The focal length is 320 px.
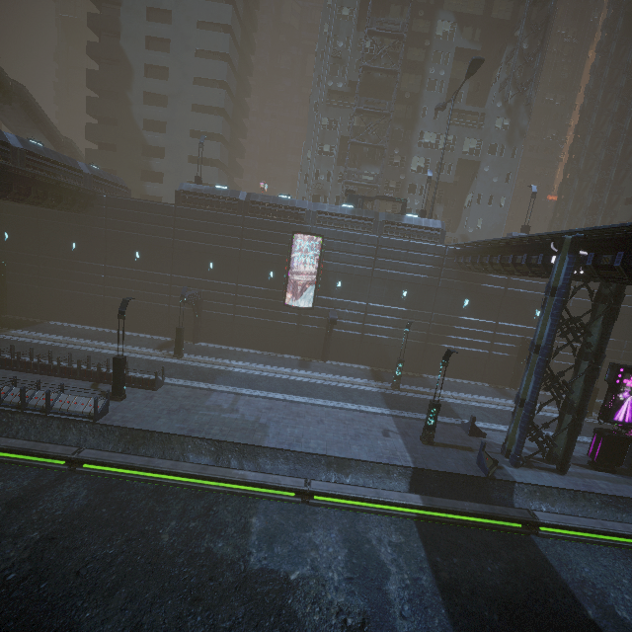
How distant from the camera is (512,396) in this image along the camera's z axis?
2745 cm

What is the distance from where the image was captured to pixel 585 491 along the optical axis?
15555 mm

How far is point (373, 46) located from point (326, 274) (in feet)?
99.8

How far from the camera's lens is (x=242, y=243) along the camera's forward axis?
27.9m

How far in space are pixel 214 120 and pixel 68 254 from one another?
23582 millimetres

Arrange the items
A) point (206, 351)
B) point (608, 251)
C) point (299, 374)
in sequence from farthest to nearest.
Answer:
point (206, 351) → point (299, 374) → point (608, 251)

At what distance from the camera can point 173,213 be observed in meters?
27.6

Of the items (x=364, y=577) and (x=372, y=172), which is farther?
(x=372, y=172)

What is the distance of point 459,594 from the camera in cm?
1064

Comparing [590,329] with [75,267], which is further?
[75,267]

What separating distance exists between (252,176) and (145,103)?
99.5 ft

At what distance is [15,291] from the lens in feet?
95.2

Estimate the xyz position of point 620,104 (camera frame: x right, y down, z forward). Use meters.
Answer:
(42.33, -29.43, 43.91)

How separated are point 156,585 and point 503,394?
27.9 metres

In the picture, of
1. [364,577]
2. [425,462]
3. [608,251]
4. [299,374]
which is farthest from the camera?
[299,374]

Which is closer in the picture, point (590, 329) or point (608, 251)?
point (608, 251)

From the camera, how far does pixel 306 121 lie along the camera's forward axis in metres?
68.4

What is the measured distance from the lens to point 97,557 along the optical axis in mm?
10133

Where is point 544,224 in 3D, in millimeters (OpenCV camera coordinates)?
(46797, -18699, 64688)

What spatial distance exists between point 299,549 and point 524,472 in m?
12.4

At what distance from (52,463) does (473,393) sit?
27.9m

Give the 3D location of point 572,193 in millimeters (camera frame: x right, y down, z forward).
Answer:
(38291, -18371, 47219)

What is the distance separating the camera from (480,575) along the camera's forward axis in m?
11.5
